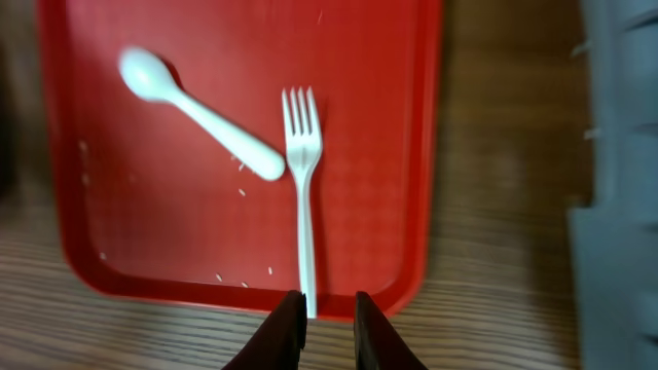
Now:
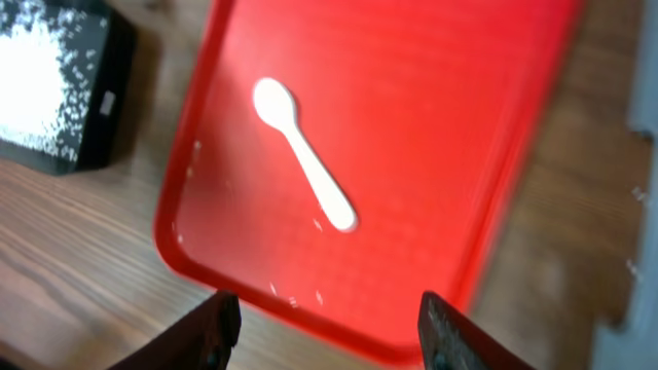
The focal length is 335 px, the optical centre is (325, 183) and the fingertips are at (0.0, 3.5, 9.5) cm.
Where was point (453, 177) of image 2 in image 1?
[373, 90]
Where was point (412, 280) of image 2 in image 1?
[362, 218]
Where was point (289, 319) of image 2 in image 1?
[244, 305]
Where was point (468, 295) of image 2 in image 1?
[424, 216]
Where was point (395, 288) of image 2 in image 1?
[346, 233]
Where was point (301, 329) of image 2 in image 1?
[263, 311]
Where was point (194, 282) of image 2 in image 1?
[133, 298]
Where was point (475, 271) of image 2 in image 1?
[423, 187]
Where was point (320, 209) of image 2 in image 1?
[241, 168]
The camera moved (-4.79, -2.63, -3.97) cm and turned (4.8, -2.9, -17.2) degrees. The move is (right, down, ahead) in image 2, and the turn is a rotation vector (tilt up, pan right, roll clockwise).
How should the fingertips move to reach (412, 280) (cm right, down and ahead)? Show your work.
Same point in image 1: (362, 218)
Lens distortion: small
Without the rotation = (362, 218) rotated by (-4.8, 2.9, 17.2) degrees = (363, 259)
Disparity in x = 363 - 412 = -49 px
Pixels from centre = 363 - 325 = 38 px
Depth = (focal length * move right - pixels from centre * move ahead) / disparity = (335 * (-4.79) - 38 * (-3.97)) / (-49) = (-1604.65 - (-150.86)) / (-49) = -1453.79 / (-49) = 29.7 cm
Right of the camera = (x - centre x) * depth / focal length = (412 - 325) * 29.7 / 335 = 7.7 cm
Down from the camera = (y - centre y) * depth / focal length = (280 - 183) * 29.7 / 335 = 8.6 cm
From the fingertips = (right, down, depth) - fingertips = (7.7, 8.6, 29.7) - (0.0, 3.5, 9.5) = (7.7, 5.1, 20.2) cm
If I closed now, would that point be between the fingertips? no
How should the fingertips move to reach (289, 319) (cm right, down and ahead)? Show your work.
Same point in image 1: (244, 305)
Lens distortion: small
Without the rotation = (244, 305) rotated by (-4.8, 2.9, 17.2) degrees = (222, 308)
Disparity in x = 222 - 289 = -67 px
Pixels from centre = 222 - 325 = -103 px
Depth = (focal length * move right - pixels from centre * move ahead) / disparity = (335 * (-4.79) - (-103) * (-3.97)) / (-67) = (-1604.65 - 408.91) / (-67) = -2013.56 / (-67) = 30.1 cm
Right of the camera = (x - centre x) * depth / focal length = (289 - 325) * 30.1 / 335 = -3.2 cm
Down from the camera = (y - centre y) * depth / focal length = (319 - 183) * 30.1 / 335 = 12.2 cm
From the fingertips = (right, down, depth) - fingertips = (-3.2, 12.2, 30.1) - (0.0, 3.5, 9.5) = (-3.2, 8.7, 20.6) cm
If I closed now, would that point be between the fingertips? no
